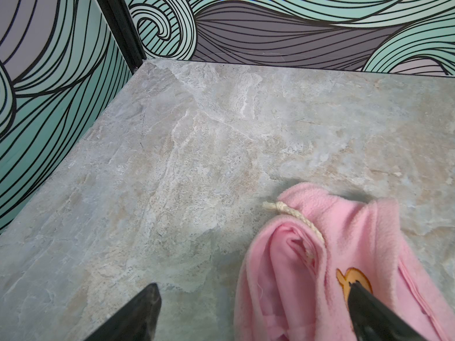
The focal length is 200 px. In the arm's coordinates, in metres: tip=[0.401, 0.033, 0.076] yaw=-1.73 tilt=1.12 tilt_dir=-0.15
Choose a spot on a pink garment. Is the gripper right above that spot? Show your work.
Pink garment: at (291, 311)
Where the gripper would land: (253, 306)
Error right in the image ≈ 0.027 m
Error up in the image ≈ -0.003 m
Image right, in the arm's axes = (cos(yaw), sin(yaw)) = (cos(-1.73), sin(-1.73)) = (-0.159, -0.987)
Image up, in the arm's axes = (-sin(yaw), cos(yaw)) = (0.987, -0.159)
Move = error right * image right + error up * image up = 0.027 * (-0.159, -0.987) + (-0.003) * (0.987, -0.159) = (-0.007, -0.026) m
New position = tip + move = (0.401, 0.033) + (-0.007, -0.026) = (0.394, 0.007) m
Distance to move = sqrt((-0.007)^2 + (-0.026)^2) = 0.027 m
Lined up (within 0.02 m)? 0.027 >= 0.02, so no
